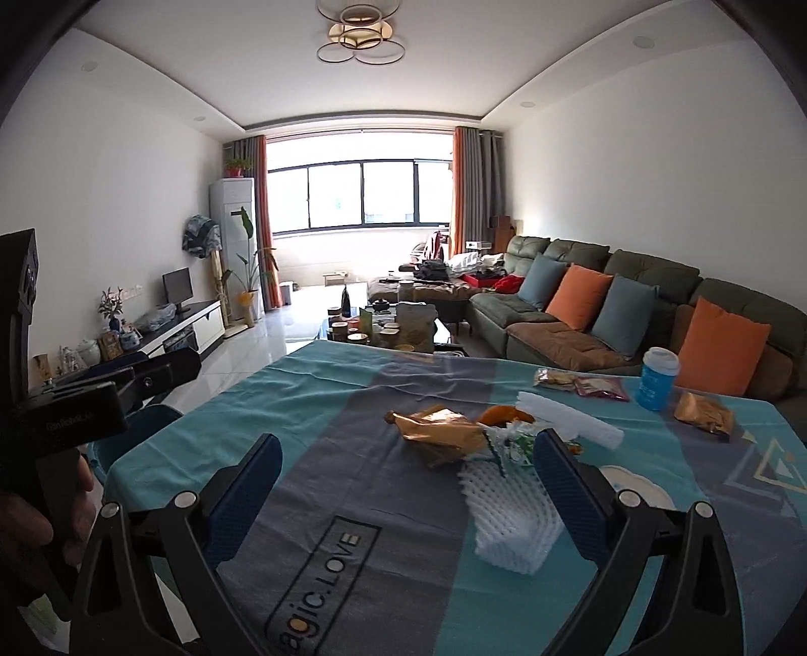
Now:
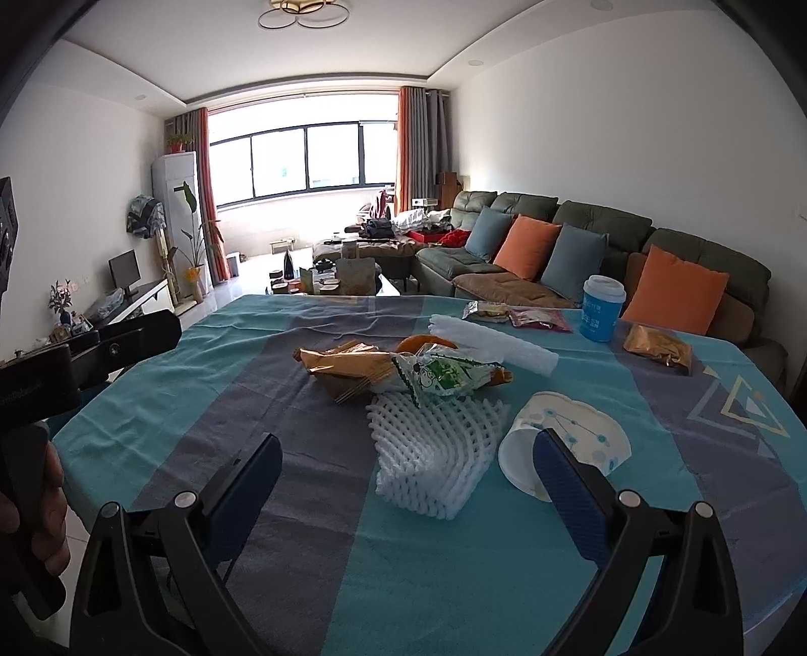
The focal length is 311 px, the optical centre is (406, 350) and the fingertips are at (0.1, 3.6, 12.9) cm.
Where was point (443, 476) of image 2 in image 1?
[530, 539]
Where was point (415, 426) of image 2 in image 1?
[503, 494]
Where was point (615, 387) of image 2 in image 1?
[666, 458]
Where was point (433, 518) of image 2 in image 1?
[517, 574]
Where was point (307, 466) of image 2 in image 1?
[406, 526]
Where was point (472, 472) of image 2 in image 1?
[551, 534]
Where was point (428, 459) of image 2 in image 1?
[519, 525]
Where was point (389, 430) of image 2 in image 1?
[483, 498]
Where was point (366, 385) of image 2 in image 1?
[460, 455]
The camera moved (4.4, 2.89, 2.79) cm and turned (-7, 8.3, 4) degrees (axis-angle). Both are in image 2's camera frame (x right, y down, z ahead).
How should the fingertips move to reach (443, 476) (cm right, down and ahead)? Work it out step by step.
Same point in image 1: (530, 539)
Lens distortion: too large to triangulate
Estimated depth ≈ 16.7 cm
Right of the camera ≈ 2.1 cm
Down from the camera ≈ 7.2 cm
Offset = (right, down, depth) - fingertips = (2.1, 7.2, 16.7) - (0.1, 3.6, 12.9) = (2.0, 3.6, 3.8) cm
Is that point where the fingertips would close? no
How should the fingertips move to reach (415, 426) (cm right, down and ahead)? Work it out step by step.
Same point in image 1: (503, 494)
Lens distortion: too large to triangulate
Estimated depth ≈ 20.8 cm
Right of the camera = (x - centre x) * depth / focal length = (415 - 406) * 20.8 / 311 = 0.6 cm
Down from the camera = (y - centre y) * depth / focal length = (426 - 350) * 20.8 / 311 = 5.1 cm
Offset = (right, down, depth) - fingertips = (0.6, 5.1, 20.8) - (0.1, 3.6, 12.9) = (0.5, 1.5, 7.9) cm
Is that point where the fingertips would close? no
